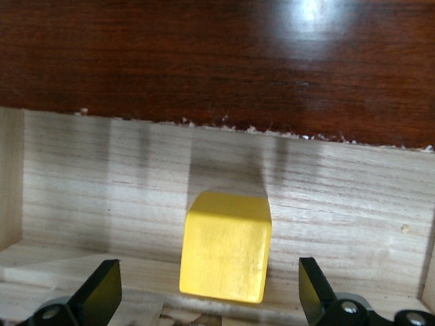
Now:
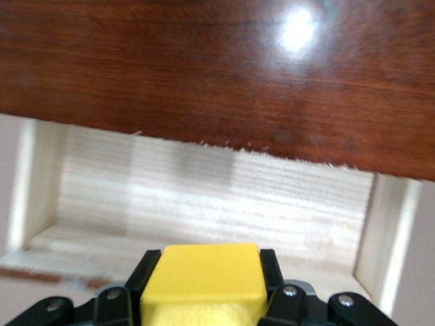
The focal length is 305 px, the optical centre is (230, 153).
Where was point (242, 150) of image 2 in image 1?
[251, 129]
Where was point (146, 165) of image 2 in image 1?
[128, 159]
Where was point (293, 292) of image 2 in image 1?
on the gripper
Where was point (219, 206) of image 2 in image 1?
hidden
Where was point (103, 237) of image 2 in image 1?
[79, 255]
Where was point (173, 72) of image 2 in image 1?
[131, 8]
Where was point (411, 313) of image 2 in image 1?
out of view
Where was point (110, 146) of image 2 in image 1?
[79, 137]
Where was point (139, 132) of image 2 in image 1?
[87, 111]
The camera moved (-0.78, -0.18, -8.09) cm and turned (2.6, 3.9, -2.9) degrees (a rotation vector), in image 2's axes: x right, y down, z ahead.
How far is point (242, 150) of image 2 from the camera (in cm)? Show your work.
Same point in image 1: (251, 129)
Lens distortion: small
Without the rotation = (251, 129) rotated by (-2.6, -3.9, 2.9) degrees = (231, 143)
Disparity in x = 231 − 242 = -11 px
Pixels from centre = 231 − 230 = 1 px
Depth = (focal length × move right − pixels from centre × move ahead) / disparity = (305 × (-0.78) − 1 × (-8.09)) / (-11) = (-237.9 − (-8.09)) / (-11) = -229.81 / (-11) = 20.9 cm
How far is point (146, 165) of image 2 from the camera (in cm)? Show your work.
Same point in image 1: (128, 159)
Lens distortion: small
Without the rotation = (128, 159) rotated by (-2.6, -3.9, 2.9) degrees = (104, 167)
Disparity in x = 104 − 146 = -42 px
Pixels from centre = 104 − 230 = -126 px
Depth = (focal length × move right − pixels from centre × move ahead) / disparity = (305 × (-0.78) − (-126) × (-8.09)) / (-42) = (-237.9 − 1019.34) / (-42) = -1257.24 / (-42) = 29.9 cm
